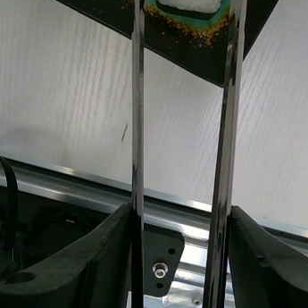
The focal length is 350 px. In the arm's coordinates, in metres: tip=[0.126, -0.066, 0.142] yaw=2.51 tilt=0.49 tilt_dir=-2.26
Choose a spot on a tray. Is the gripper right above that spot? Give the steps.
Tray: pixel (167, 35)
Spot straight below the gripper: (179, 132)
Gap right in the picture ≈ -0.009 m
Gap up in the picture ≈ 0.072 m
Picture right, in the arm's axes = (cos(yaw), sin(yaw)) = (cos(2.51), sin(2.51)) = (-0.807, 0.590)
Picture up, in the arm's axes = (-sin(yaw), cos(yaw)) = (-0.590, -0.807)
Move = gap right · picture right + gap up · picture up = -0.009 · (-0.807, 0.590) + 0.072 · (-0.590, -0.807) = (-0.035, -0.063) m
New position = tip + move = (0.126, -0.066) + (-0.035, -0.063) = (0.091, -0.129) m
Length of the move = √((-0.035)² + (-0.063)²) = 0.072 m
Lined up (within 0.02 m)? 0.072 ≥ 0.02, so no
